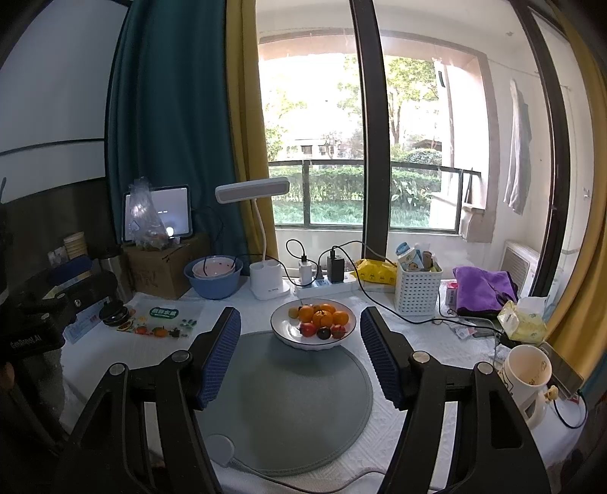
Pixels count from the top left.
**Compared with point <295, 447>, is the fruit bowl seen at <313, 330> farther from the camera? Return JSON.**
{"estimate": true}

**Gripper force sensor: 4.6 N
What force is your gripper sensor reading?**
My gripper force sensor reads 4.6 N.

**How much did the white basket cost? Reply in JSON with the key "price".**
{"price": "can't tell from the photo"}

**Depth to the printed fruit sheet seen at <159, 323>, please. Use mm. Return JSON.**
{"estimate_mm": 474}

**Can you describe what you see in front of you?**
I see a table with a white covering by a large window, holding a bowl of fruit, a round grey mat, a lamp, a white basket and various other items, with my black gripper jaws in the foreground.

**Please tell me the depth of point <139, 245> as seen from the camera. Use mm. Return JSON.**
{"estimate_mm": 578}

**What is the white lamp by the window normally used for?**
It is normally used to light up the area around it.

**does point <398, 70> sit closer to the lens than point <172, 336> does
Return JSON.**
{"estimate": false}

